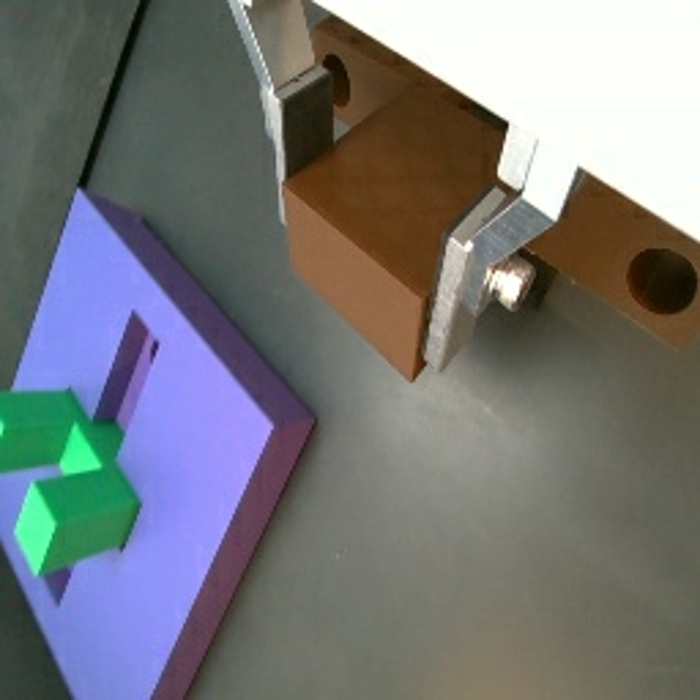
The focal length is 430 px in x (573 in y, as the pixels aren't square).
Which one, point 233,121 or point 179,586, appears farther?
point 233,121

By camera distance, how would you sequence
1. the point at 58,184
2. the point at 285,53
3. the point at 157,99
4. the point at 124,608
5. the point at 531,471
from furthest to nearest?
the point at 58,184 → the point at 157,99 → the point at 124,608 → the point at 531,471 → the point at 285,53

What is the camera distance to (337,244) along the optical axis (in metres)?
0.15

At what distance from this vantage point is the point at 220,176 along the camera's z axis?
341 mm

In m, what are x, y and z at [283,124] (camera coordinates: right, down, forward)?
(-0.021, -0.060, 0.149)

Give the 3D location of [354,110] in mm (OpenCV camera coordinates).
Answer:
(7, -97, 227)

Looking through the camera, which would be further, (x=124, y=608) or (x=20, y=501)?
(x=20, y=501)

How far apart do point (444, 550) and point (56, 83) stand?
1.431ft

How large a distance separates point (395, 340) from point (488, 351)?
0.393ft

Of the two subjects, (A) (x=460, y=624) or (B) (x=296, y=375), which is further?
(B) (x=296, y=375)

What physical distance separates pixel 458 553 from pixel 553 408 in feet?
0.27

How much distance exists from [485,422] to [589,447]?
2.09 inches

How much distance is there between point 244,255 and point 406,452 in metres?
0.17

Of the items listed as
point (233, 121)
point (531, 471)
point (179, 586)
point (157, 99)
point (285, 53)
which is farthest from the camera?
point (157, 99)

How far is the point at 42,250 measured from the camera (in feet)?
1.37

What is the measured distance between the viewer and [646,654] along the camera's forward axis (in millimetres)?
209

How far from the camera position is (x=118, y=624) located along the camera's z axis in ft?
0.97

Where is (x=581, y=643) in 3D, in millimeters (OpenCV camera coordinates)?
(125, 114, 221)

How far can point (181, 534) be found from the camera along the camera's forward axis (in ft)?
0.90

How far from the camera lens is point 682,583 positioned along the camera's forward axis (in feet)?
0.67

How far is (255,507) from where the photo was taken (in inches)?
10.88

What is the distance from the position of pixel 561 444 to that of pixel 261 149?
25.5 centimetres

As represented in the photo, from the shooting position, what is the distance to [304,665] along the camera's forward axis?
29.0 centimetres
